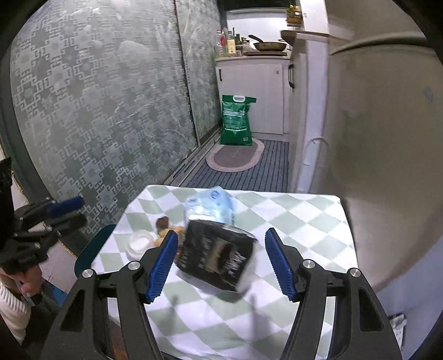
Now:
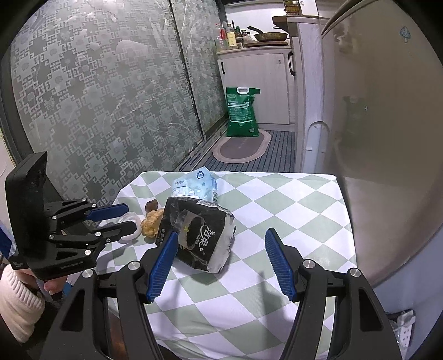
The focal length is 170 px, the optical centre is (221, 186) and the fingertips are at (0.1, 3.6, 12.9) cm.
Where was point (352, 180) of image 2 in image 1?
[354, 201]
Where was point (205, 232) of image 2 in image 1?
[234, 257]
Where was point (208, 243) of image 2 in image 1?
[239, 267]
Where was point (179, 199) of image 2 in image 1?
[203, 223]
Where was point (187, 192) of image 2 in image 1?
[202, 211]
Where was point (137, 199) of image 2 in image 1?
[146, 215]
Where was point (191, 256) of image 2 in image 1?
[219, 279]
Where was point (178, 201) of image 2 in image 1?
[203, 225]
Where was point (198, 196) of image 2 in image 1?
[214, 216]
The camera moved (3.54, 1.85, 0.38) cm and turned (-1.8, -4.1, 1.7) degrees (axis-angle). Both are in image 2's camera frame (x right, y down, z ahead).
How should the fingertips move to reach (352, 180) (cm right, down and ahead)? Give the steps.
Same point in image 1: (354, 201)
Lens distortion: too large to triangulate
Estimated depth ≈ 15.1 cm
Right of the camera ≈ 15.0 cm
Down from the camera ≈ -0.7 cm
From the fingertips = (right, down, depth) − fingertips = (15.0, -0.7, 15.1) − (0.1, 3.6, 12.9) = (14.9, -4.3, 2.2) cm
Is that point where the fingertips would close? no
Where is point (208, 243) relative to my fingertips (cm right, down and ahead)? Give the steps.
Same point in image 1: (239, 267)
Lens distortion: small
Corrected for the turn = (239, 267) rotated by (1.8, 4.1, -1.7) degrees = (253, 261)
Parallax in x = 253 − 208 = 45 px
Pixels from centre = 253 − 221 = 32 px
Depth = (focal length × move right − pixels from centre × move ahead) ÷ parallax = (170 × 3.54 − 32 × 0.38) ÷ 45 = (601.8 − 12.16) ÷ 45 = 589.64 ÷ 45 = 13.1 cm
Right of the camera = (x − centre x) × depth ÷ focal length = (208 − 221) × 13.1 ÷ 170 = -1.0 cm
Down from the camera = (y − centre y) × depth ÷ focal length = (243 − 186) × 13.1 ÷ 170 = 4.4 cm
From the fingertips = (right, down, depth) − fingertips = (-1.0, 4.4, 13.1) − (0.1, 3.6, 12.9) = (-1.1, 0.8, 0.2) cm
Is that point where the fingertips would close? yes
